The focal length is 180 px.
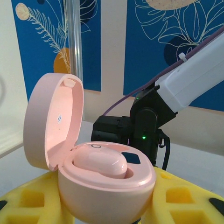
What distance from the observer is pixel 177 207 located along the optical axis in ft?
0.191

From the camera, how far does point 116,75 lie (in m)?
0.780

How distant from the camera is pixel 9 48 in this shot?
21.84 inches

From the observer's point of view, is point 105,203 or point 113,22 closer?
point 105,203

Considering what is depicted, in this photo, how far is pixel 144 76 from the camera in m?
0.726

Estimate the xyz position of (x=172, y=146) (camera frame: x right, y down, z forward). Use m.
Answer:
(0.215, 0.122, 0.658)

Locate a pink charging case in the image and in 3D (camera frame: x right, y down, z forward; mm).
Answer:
(105, 189), at (-2, 24, 57)

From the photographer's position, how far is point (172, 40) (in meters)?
0.639

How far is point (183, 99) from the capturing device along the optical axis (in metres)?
0.283

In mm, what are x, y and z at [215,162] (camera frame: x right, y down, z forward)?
(319, 156, 575)

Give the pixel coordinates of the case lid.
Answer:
[51, 122]

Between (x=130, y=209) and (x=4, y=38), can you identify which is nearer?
(x=130, y=209)

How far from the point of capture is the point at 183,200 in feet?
0.230

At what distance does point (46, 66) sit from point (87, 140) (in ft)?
1.070

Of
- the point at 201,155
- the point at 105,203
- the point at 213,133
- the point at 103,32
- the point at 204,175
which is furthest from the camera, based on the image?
the point at 103,32

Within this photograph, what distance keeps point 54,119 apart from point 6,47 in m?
0.586

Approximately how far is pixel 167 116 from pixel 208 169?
1.162 ft

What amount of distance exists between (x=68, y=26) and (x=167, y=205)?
2.731 feet

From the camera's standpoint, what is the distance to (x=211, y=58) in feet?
0.848
